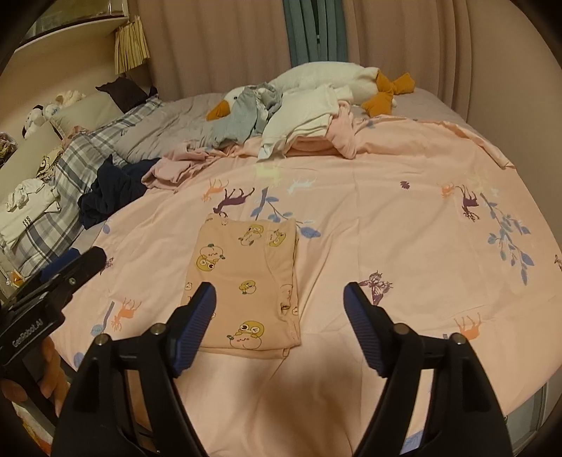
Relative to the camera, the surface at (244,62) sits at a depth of 1088 mm.
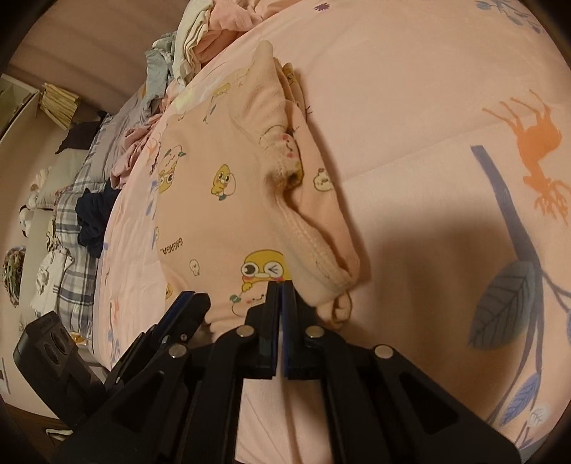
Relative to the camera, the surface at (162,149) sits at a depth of 207 mm.
